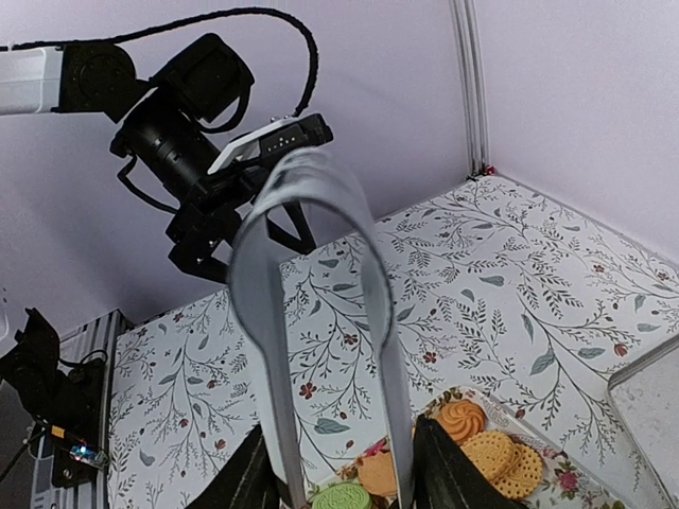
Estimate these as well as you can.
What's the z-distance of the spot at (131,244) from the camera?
502 mm.

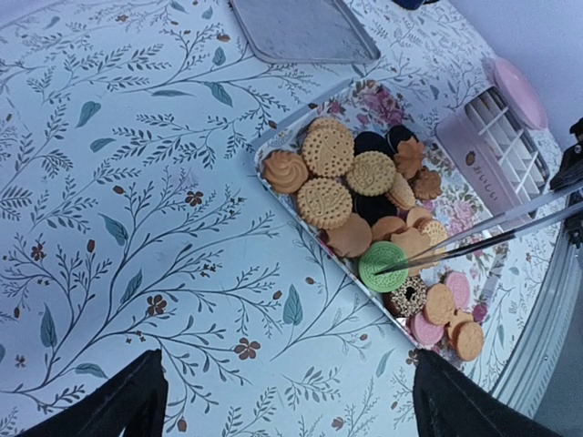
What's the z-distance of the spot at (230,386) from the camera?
206 mm.

